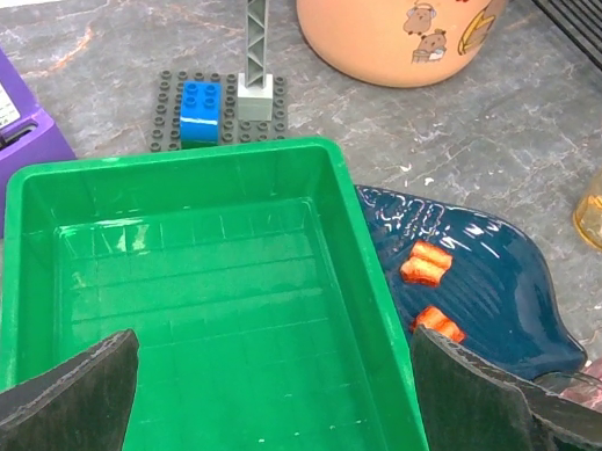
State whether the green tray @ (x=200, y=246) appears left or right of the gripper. Left, that's it.
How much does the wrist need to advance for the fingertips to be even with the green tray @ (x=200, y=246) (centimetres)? Around 20.1 cm forward.
